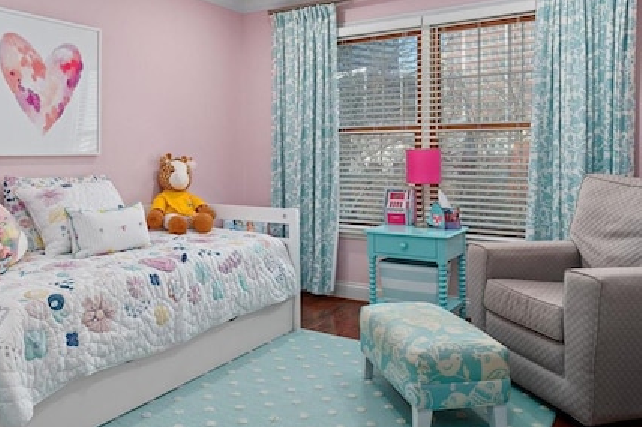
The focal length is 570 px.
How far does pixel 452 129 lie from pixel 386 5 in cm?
105

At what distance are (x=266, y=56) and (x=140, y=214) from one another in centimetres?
207

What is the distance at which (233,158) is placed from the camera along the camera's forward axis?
477 cm

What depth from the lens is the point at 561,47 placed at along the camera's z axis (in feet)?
11.4

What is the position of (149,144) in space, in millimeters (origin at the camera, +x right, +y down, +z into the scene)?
(-1214, -487, 3903)

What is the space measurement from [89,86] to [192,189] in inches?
47.0

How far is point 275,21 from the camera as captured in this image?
445cm

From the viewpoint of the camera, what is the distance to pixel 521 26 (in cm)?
374

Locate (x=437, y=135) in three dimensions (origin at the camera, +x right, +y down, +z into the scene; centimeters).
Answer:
(82, -56, 410)

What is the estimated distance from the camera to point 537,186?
3613mm

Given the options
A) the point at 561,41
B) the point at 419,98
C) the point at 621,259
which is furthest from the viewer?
the point at 419,98

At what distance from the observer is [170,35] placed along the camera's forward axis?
399 cm

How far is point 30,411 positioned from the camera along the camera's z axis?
191 centimetres

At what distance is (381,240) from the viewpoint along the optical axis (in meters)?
3.80

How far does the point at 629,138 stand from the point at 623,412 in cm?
160

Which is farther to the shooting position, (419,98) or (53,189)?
(419,98)

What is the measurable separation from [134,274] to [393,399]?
1.30 m

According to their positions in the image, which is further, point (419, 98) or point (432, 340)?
point (419, 98)

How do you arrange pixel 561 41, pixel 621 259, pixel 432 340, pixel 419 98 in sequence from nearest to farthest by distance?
pixel 432 340 < pixel 621 259 < pixel 561 41 < pixel 419 98

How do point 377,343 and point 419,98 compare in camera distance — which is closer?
point 377,343

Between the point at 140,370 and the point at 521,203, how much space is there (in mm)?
2583

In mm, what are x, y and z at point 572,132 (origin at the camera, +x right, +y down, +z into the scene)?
(1458, -479, 3434)

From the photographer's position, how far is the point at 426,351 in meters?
2.27
